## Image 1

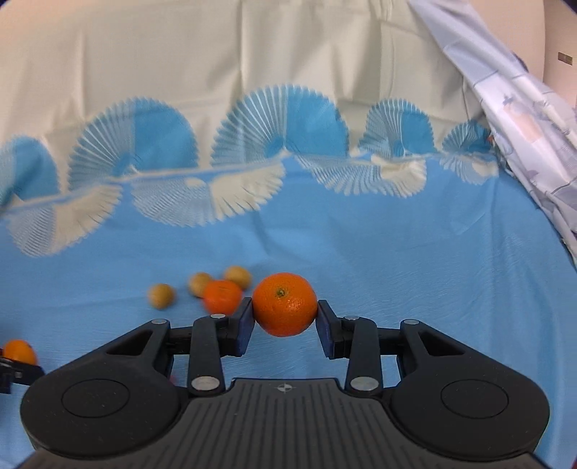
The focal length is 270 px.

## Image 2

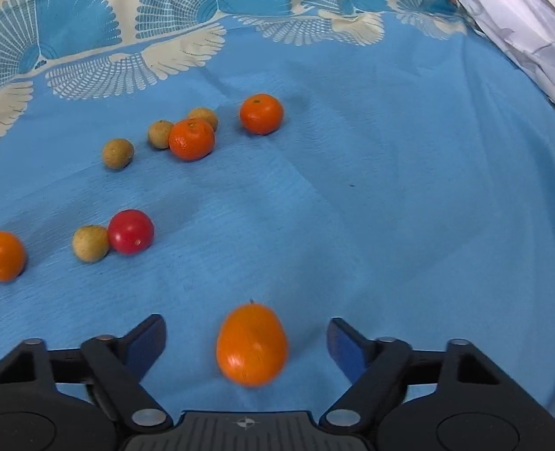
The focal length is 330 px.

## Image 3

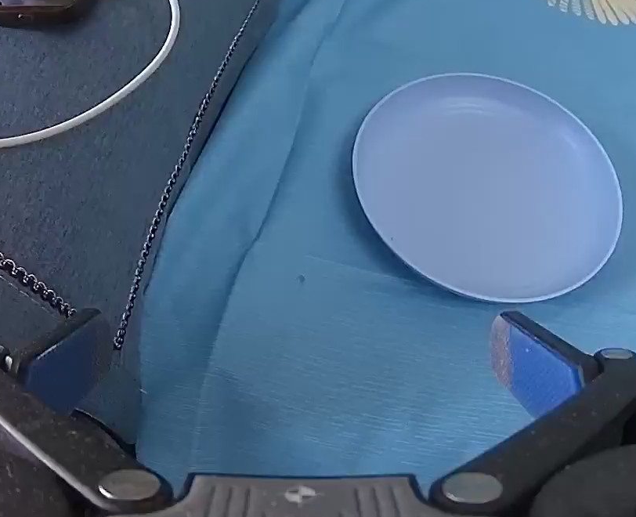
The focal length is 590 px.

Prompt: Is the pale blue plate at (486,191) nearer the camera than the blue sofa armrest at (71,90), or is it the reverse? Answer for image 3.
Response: the blue sofa armrest

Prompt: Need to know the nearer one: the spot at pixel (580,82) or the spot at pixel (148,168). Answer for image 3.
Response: the spot at pixel (148,168)

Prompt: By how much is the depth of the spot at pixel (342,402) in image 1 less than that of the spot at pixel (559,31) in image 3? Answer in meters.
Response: 0.436m

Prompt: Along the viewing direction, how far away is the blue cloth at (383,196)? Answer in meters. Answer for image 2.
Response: 0.231m

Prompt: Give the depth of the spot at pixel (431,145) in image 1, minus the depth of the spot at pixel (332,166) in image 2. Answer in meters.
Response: 0.338m

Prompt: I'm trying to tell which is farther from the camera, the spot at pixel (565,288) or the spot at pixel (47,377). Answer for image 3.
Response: the spot at pixel (565,288)

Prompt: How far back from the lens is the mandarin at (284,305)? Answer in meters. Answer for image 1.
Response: 0.123m

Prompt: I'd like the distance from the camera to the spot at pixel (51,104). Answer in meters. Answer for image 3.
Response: 0.246m

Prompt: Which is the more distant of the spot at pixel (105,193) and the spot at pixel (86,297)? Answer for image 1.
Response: the spot at pixel (105,193)

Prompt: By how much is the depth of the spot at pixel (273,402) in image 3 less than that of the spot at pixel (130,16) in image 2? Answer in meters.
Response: 0.067m

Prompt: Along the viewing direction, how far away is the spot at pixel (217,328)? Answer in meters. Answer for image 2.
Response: 0.170m

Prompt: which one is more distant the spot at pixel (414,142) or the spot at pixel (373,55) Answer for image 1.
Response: the spot at pixel (414,142)

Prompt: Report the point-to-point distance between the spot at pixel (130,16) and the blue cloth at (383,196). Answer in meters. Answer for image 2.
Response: 0.442m

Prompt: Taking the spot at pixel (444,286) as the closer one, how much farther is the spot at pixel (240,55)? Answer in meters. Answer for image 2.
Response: 0.184m

